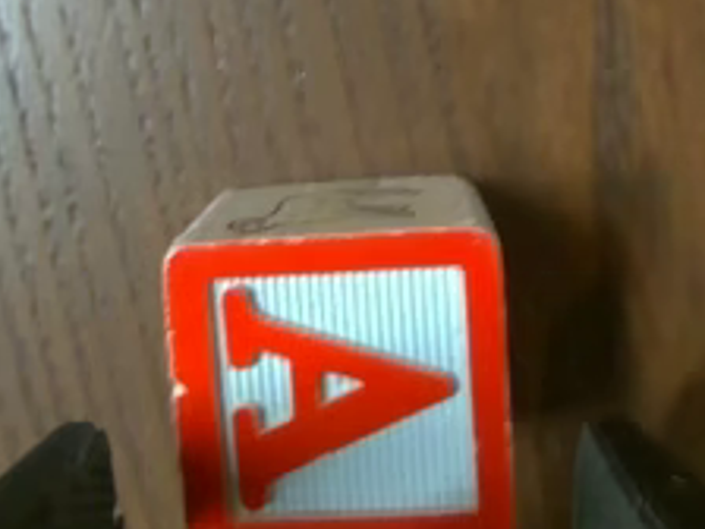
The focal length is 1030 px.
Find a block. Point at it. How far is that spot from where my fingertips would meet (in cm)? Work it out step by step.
Where the fingertips would meet: at (328, 502), depth ≈ 9.5 cm
Block: at (335, 316), depth ≈ 8.5 cm
Forward = object depth − fingertip depth = 8.5 − 9.5 = -1.0 cm
Right of the fingertips ≈ 0.1 cm
Down from the fingertips ≈ -1.9 cm
Distance = √(forward² + right² + down²) = √((-1.0)² + 0.1² + (-1.9)²) = 2.1 cm
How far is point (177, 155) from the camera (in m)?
0.12
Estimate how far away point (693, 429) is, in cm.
12.0
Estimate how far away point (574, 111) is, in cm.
11.7
